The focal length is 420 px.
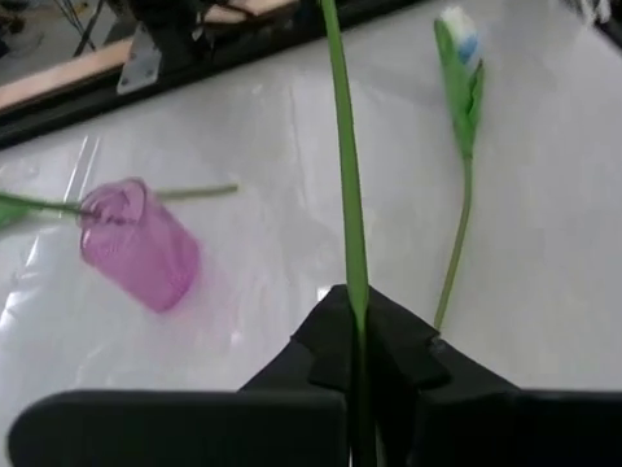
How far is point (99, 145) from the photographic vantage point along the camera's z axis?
443mm

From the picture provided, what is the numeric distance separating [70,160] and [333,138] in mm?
292

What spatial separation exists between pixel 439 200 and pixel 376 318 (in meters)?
0.207

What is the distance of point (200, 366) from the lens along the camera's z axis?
0.260 meters

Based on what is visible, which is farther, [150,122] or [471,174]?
[150,122]

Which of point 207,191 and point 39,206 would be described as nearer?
point 207,191

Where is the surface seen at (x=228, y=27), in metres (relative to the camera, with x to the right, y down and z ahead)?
(-0.089, -0.223, 0.456)

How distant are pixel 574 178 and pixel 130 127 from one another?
0.408 m

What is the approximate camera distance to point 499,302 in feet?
0.736

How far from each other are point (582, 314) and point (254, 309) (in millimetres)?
184

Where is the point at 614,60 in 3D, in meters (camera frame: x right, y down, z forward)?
(0.215, -0.122, 0.294)

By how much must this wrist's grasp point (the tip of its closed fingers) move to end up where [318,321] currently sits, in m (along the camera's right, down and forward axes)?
(-0.009, -0.003, -0.028)

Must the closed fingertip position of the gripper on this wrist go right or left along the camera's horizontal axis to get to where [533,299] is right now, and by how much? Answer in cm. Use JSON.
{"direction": "right", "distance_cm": 10.7}

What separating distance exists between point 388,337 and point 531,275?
18.6 centimetres

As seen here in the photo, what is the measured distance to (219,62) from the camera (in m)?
0.443

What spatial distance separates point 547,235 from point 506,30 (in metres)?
0.206

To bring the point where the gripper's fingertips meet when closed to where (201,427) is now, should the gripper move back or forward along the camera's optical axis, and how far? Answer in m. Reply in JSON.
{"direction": "back", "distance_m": 0.075}

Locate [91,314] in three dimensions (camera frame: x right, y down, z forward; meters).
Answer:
(-0.164, 0.060, 0.312)

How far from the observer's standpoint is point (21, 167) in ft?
1.527

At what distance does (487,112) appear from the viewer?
0.304 m

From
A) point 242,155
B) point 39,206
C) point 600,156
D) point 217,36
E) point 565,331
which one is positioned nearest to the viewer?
point 565,331

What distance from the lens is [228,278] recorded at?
292 millimetres

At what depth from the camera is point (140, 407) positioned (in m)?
0.034

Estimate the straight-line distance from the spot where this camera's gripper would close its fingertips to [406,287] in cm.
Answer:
14.6

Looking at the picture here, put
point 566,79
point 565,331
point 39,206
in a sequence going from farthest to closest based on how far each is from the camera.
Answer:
point 39,206
point 566,79
point 565,331

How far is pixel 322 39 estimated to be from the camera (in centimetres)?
42.8
